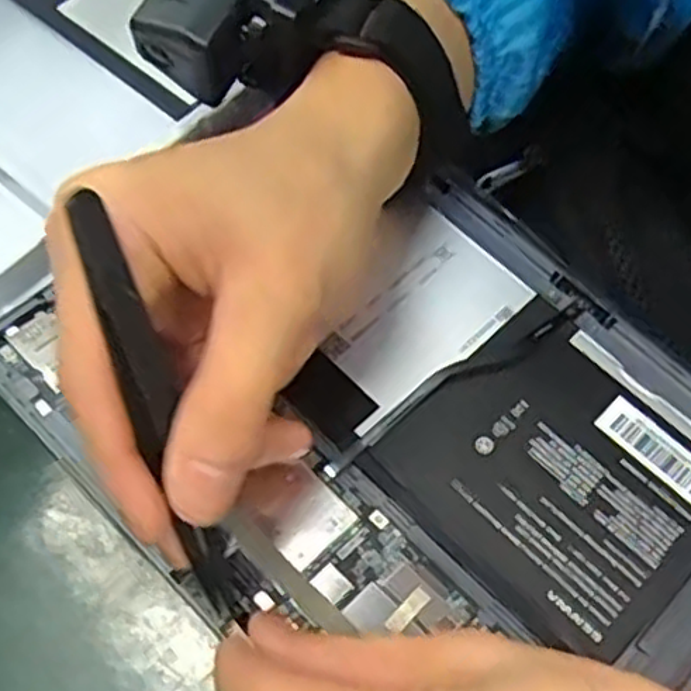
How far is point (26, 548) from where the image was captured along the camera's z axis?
0.284 m

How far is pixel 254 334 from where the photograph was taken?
21.9 centimetres

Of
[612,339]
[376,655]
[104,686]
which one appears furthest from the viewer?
[612,339]

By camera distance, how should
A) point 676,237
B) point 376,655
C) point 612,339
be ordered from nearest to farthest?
point 376,655 → point 612,339 → point 676,237

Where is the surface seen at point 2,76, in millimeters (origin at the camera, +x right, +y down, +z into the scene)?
(-138, -108, 366)

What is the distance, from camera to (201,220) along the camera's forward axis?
22.6cm

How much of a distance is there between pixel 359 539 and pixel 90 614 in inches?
3.51

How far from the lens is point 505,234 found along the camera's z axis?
12.19 inches

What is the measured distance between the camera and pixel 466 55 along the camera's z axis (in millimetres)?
302

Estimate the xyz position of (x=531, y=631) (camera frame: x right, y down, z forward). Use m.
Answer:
(0.055, 0.085, 0.247)

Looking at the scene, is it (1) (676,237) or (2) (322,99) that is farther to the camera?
(1) (676,237)

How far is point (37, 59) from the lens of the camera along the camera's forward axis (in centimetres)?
37.1

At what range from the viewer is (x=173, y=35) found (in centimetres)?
27.3

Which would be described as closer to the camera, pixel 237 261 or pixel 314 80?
pixel 237 261

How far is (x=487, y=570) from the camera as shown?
0.838 feet

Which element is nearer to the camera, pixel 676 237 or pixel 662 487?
pixel 662 487

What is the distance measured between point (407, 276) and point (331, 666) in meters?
0.141

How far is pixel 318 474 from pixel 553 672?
3.94 inches

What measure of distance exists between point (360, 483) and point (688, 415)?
0.368 ft

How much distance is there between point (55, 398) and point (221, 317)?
0.088 m

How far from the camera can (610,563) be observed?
0.255m

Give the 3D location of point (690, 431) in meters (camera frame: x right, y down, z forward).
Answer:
(0.115, 0.029, 0.277)

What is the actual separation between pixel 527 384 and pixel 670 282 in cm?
11.5
